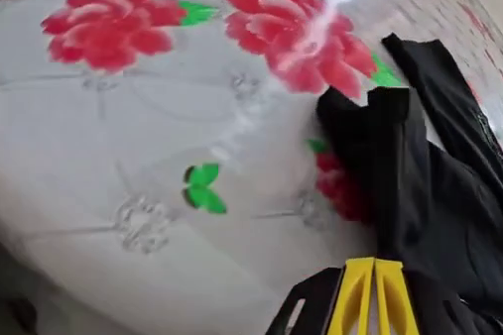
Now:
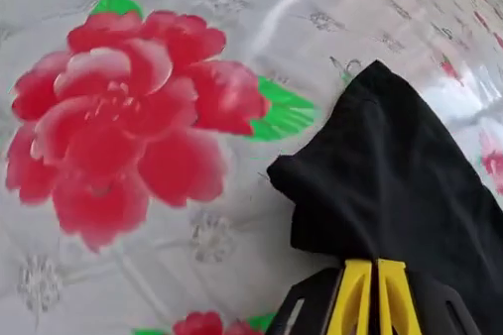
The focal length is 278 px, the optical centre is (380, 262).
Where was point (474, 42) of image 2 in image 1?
[484, 74]
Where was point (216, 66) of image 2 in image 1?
[352, 41]
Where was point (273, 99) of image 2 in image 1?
[380, 69]
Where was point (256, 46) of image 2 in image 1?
[368, 38]
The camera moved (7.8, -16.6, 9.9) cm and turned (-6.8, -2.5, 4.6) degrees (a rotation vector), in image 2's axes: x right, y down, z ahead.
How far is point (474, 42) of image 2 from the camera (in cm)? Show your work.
Match in image 1: (484, 74)
Lens distortion: too large to triangulate
Depth by eye: about 59.2 cm
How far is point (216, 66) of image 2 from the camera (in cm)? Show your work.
Match in image 1: (352, 41)
Lens distortion: too large to triangulate
Depth by eye: about 16.2 cm
